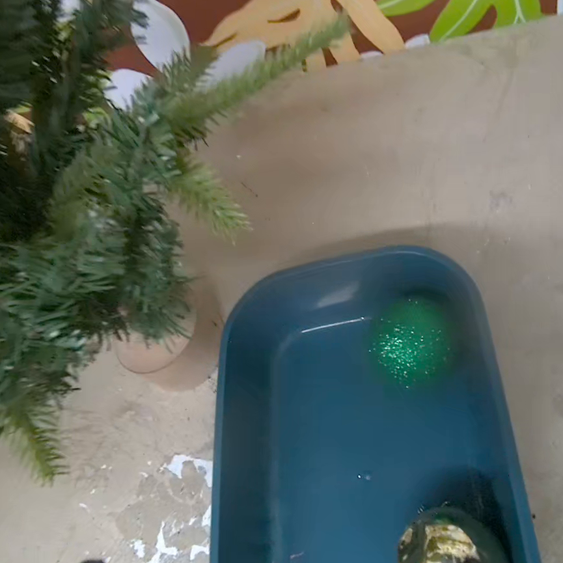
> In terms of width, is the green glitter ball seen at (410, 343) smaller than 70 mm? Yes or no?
Yes.
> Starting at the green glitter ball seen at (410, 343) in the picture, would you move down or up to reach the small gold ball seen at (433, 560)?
Down.
